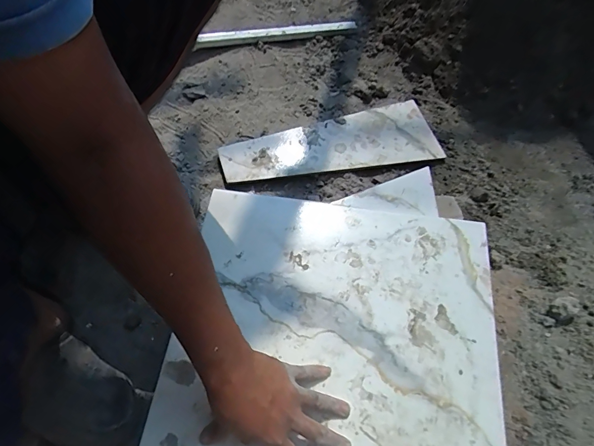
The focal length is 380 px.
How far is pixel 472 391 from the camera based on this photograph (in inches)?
18.08

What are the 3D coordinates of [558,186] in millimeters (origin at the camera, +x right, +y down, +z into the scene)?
(471, -65, 718)

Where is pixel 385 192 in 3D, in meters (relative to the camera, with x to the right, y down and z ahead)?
(0.133, -0.047, 0.593)

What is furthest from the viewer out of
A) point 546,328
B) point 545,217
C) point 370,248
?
point 545,217

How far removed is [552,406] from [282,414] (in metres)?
0.406

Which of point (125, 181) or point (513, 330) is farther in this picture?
point (513, 330)

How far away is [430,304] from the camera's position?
1.656 ft

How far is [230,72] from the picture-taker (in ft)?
2.701

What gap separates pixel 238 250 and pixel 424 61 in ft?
2.016

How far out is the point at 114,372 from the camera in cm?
50.0

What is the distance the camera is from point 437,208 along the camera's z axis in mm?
581

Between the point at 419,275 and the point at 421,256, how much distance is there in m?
0.028

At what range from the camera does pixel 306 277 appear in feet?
1.700

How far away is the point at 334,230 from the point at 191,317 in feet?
0.917

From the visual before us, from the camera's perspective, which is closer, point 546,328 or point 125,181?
point 125,181

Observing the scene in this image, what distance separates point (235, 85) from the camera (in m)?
0.813

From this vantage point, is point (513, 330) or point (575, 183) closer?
point (513, 330)

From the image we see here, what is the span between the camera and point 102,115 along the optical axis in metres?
0.244

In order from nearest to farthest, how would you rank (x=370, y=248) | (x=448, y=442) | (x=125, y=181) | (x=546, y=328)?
(x=125, y=181) < (x=448, y=442) < (x=370, y=248) < (x=546, y=328)

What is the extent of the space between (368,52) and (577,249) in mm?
582

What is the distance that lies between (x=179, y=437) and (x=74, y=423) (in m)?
0.141

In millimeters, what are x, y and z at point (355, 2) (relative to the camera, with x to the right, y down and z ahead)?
(149, -564, 992)

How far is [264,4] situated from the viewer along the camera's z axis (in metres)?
0.939
